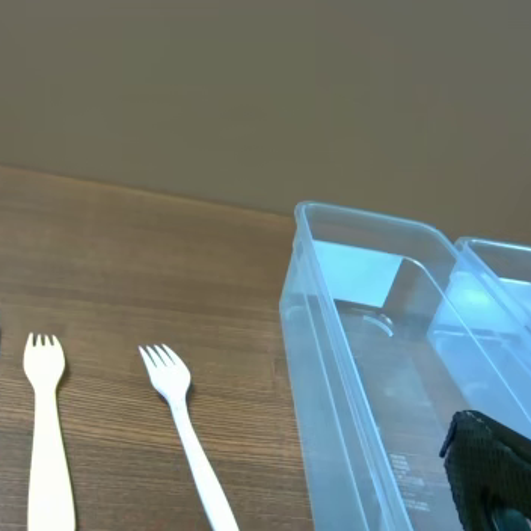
The distance separating the white fork located at 169,374 from the fingertips is ten inches.
